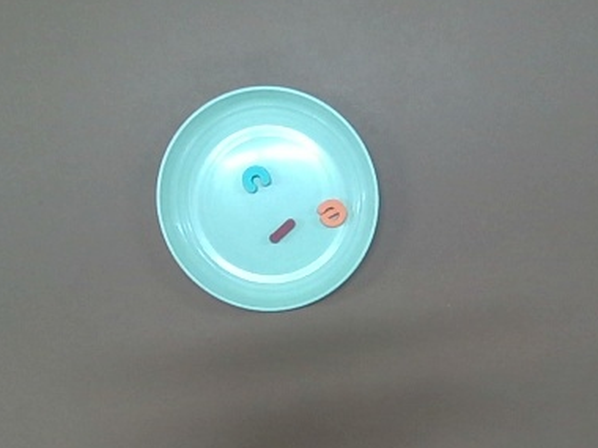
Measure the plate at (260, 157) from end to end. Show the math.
Physical size: about 19.8 cm
Edge pixels: (267, 87), (267, 310)
Size in pixels = 310 - 87 = 223 px
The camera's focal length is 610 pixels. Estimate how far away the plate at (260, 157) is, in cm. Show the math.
Distance from the camera = focal length * physical size / size in pixels = 610 * 19.8 / 223 = 54.2 cm
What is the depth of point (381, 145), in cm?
55.8
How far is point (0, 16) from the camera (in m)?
0.54
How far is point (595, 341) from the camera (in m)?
0.59
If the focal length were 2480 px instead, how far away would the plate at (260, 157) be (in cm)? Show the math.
Distance from the camera = focal length * physical size / size in pixels = 2480 * 19.8 / 223 = 220.2 cm
